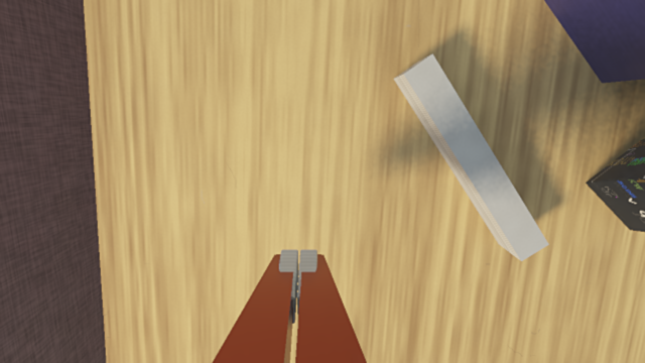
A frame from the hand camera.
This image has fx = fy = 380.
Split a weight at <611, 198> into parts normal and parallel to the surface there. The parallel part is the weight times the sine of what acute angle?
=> approx. 90 degrees
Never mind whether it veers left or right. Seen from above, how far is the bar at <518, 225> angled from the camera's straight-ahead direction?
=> approx. 35 degrees
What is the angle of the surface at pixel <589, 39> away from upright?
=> approx. 0 degrees
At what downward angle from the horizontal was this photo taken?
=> approx. 79 degrees
